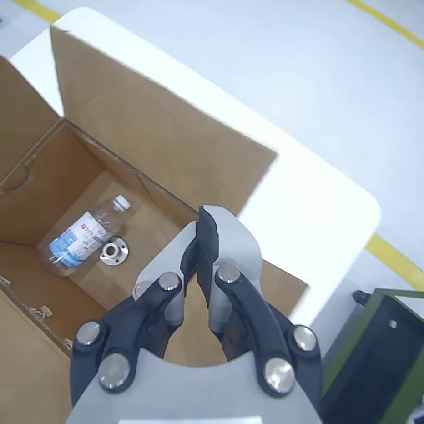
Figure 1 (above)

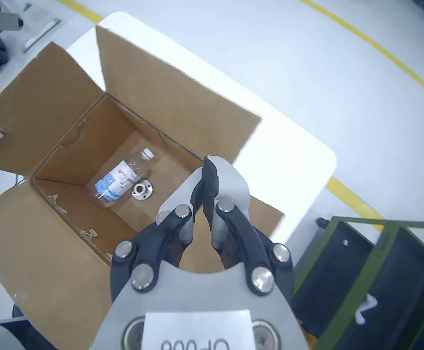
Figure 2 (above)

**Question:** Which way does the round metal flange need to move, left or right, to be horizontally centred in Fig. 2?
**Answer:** Right

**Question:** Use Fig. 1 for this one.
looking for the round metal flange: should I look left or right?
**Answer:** Left

